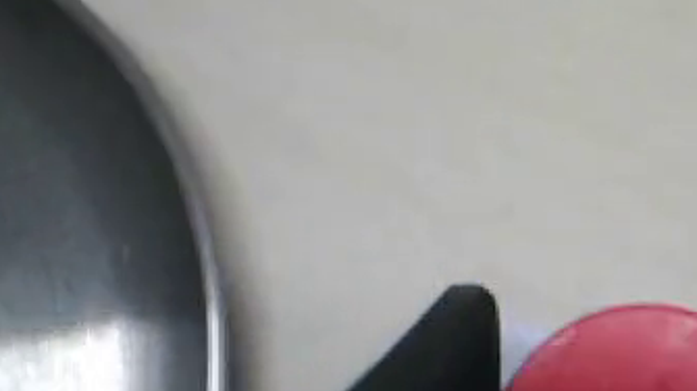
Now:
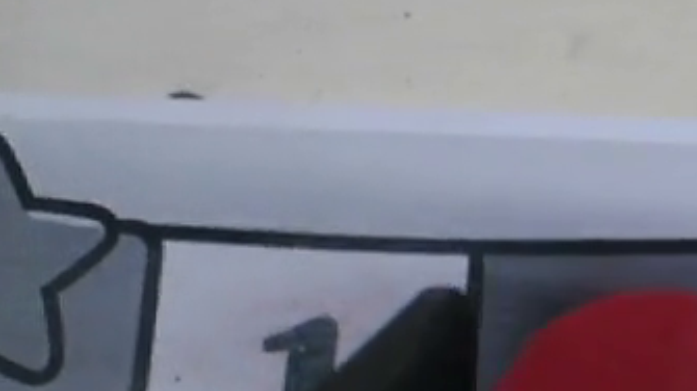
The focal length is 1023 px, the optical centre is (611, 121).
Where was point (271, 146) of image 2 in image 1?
out of view
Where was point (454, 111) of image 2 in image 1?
out of view
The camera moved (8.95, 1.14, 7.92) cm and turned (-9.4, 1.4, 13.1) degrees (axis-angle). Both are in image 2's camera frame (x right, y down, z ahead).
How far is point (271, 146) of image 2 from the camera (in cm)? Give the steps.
Match in image 1: out of view, so can't triangulate
Depth by eye: about 15.6 cm
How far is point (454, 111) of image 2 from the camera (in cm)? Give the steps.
Match in image 1: out of view, so can't triangulate
Depth by eye: about 15.7 cm
